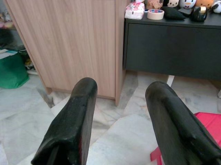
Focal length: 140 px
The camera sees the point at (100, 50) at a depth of 0.75 m.
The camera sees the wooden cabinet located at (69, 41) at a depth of 0.75 m.
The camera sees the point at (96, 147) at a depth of 0.81 m.
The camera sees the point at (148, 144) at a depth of 0.82 m.
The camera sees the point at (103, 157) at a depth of 0.77 m.
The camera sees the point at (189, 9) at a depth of 0.84 m.
